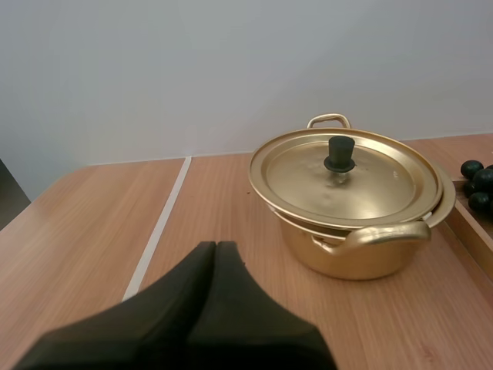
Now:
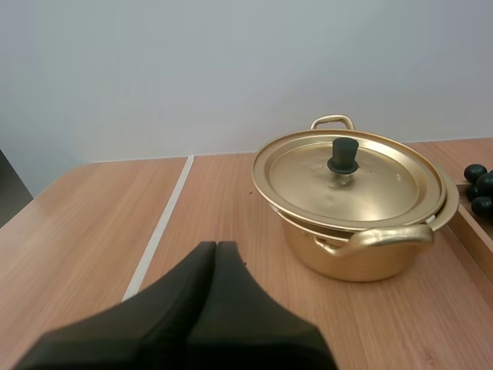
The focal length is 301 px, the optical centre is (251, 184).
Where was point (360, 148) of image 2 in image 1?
[357, 146]
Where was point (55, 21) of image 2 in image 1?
[50, 25]
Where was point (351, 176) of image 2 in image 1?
[348, 174]
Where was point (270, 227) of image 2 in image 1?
[268, 227]
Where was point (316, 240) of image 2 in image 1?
[313, 239]
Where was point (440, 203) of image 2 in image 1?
[436, 199]
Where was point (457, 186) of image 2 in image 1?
[454, 182]
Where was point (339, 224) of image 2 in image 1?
[336, 223]
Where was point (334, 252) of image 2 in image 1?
[332, 251]
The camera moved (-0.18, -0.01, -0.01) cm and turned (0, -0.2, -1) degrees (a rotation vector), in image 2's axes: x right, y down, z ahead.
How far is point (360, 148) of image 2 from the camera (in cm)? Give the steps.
Same point in image 1: (357, 146)
Lens distortion: small
Without the rotation = (357, 146) rotated by (0, 0.2, 1) degrees = (359, 148)
Disparity in x = 359 - 360 = -1 px, too small to triangulate
Depth by eye ≈ 31.5 cm
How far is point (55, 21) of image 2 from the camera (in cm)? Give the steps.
Same point in image 1: (50, 25)
Lens distortion: small
Without the rotation = (50, 25) rotated by (0, 0.2, 1) degrees = (54, 22)
Disparity in x = 54 - 55 = -1 px, too small to triangulate
Depth by eye ≈ 38.7 cm
